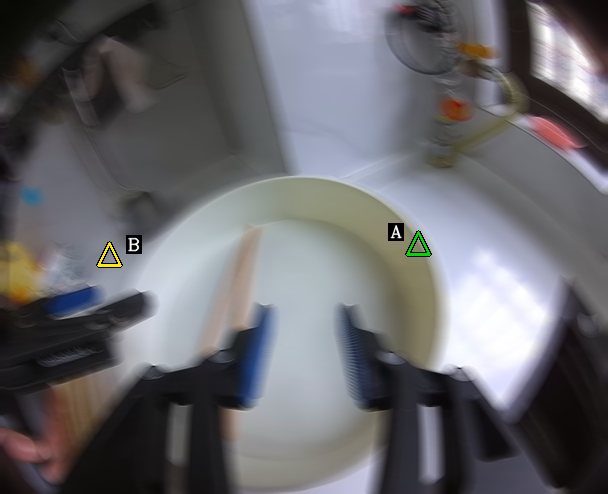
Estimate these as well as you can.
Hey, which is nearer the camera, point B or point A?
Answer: point A
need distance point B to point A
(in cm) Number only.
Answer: 56.3
